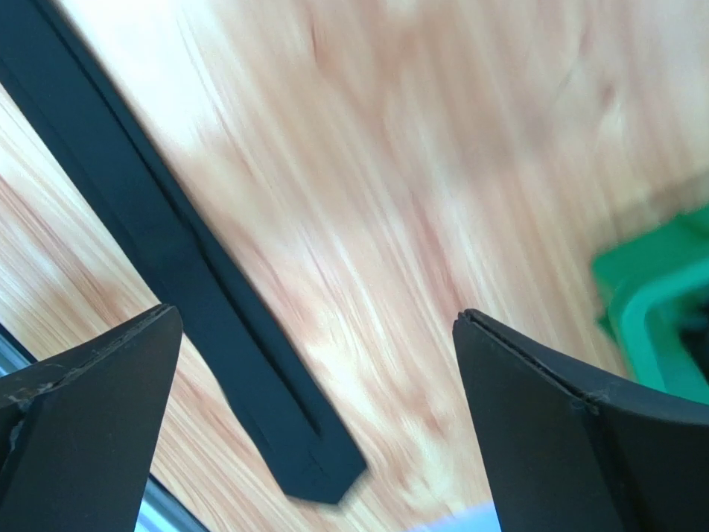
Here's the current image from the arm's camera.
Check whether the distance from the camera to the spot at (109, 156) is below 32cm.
yep
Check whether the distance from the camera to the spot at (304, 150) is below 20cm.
nope
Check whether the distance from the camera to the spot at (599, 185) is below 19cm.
nope
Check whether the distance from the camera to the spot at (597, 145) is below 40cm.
yep
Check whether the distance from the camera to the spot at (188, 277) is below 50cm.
yep
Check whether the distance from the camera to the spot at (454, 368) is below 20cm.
nope
